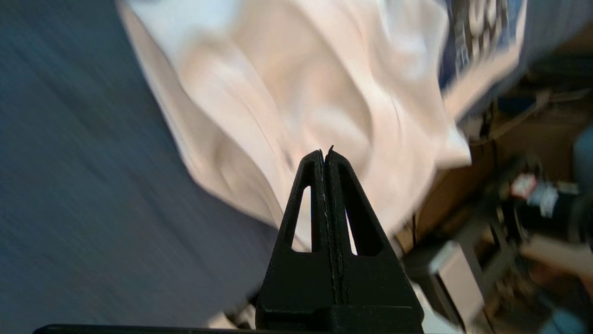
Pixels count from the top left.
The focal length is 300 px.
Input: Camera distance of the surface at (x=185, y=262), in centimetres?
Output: Estimated at 20.7 cm.
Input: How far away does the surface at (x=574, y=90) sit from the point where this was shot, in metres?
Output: It's 1.015 m away.
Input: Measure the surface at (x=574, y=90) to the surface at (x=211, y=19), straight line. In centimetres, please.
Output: Approximately 131.7 cm.
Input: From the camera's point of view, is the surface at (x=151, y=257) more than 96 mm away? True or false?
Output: True
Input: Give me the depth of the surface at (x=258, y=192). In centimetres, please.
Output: Its depth is about 19.9 cm.
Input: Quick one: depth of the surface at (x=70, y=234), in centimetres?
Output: Roughly 17.0 cm.
